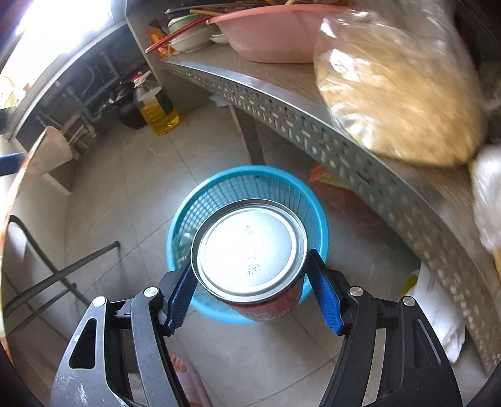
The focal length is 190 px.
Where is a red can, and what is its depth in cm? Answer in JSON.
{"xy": [249, 254], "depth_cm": 10.2}
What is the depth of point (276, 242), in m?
0.10
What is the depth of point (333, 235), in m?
0.45
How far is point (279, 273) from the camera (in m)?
0.09
